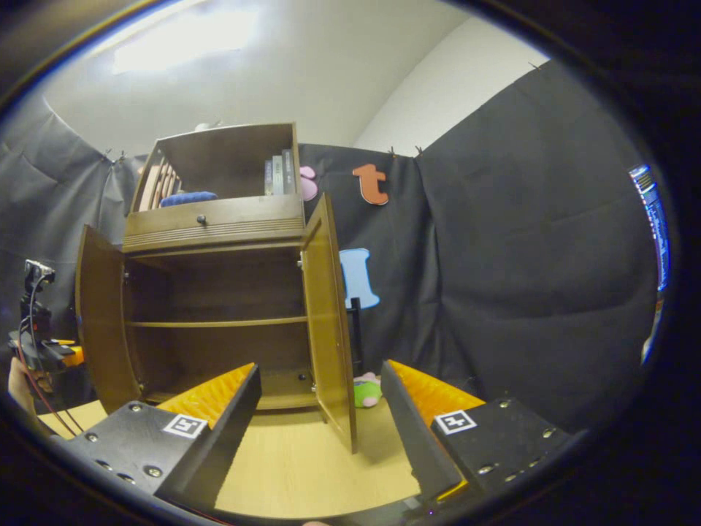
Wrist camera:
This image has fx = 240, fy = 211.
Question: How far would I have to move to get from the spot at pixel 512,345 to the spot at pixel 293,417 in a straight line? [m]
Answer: 0.872 m

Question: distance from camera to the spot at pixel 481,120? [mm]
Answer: 845 mm

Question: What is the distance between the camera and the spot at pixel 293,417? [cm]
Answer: 56.2 cm

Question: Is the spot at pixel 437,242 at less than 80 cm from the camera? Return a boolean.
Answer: False

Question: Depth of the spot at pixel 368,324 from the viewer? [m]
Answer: 1.020 m

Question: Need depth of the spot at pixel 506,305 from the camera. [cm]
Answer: 80.6 cm

